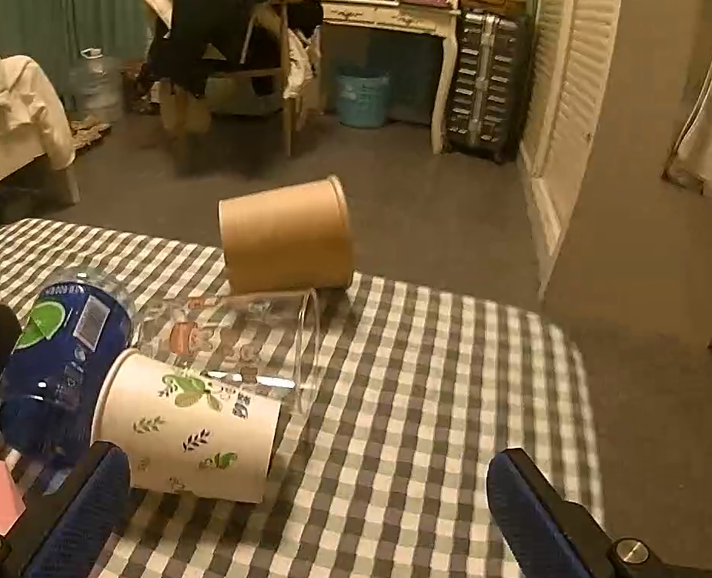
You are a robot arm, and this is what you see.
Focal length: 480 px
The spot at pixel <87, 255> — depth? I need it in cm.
It's roughly 38.3 cm from the lens.
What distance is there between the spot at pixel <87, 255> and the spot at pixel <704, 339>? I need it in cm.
Approximately 155.2 cm.
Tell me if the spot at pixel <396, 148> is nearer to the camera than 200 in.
yes
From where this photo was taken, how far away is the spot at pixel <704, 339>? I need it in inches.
46.1 in, roughly.
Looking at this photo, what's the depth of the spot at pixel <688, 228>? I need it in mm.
Around 1017 mm.
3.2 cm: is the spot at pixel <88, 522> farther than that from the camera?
yes
